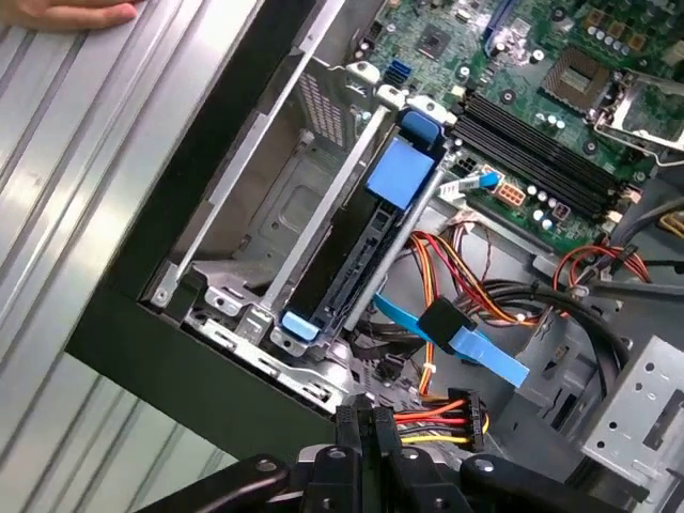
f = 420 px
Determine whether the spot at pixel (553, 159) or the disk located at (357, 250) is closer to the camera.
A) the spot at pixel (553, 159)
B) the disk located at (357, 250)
B)

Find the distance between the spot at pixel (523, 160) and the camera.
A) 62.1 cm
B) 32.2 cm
B)

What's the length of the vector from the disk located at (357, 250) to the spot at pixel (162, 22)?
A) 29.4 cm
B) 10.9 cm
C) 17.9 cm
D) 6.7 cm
A)

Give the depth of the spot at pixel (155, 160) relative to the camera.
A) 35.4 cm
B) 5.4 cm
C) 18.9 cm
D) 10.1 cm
A)

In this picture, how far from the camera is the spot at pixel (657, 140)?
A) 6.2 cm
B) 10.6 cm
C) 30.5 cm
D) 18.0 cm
C)

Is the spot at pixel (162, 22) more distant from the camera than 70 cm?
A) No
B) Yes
A)

